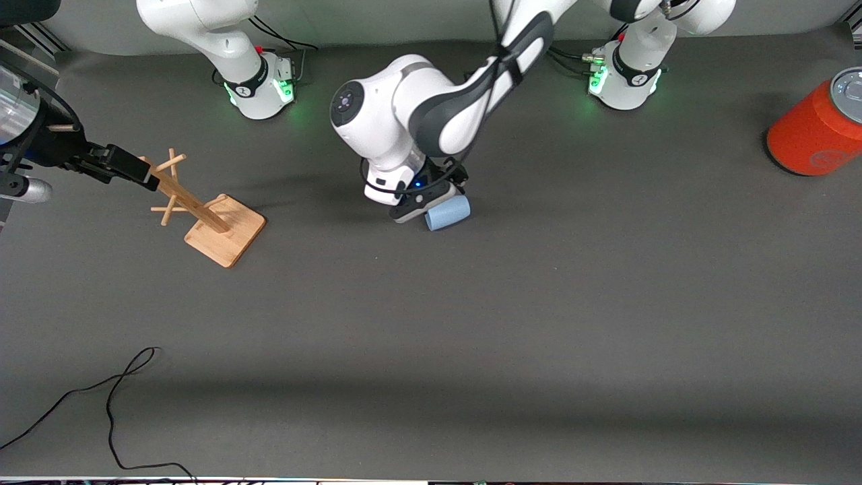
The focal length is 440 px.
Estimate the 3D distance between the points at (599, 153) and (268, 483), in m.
1.13
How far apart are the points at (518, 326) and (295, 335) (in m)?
0.53
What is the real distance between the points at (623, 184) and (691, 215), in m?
0.18
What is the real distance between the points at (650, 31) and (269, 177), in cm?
101.2
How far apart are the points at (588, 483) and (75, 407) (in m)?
1.16
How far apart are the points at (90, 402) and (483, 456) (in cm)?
90.5
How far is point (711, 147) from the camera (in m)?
1.17
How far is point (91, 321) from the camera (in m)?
1.08
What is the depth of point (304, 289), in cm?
108.5
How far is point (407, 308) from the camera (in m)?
1.06
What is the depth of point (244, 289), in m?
1.09
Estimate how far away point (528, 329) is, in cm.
103.0
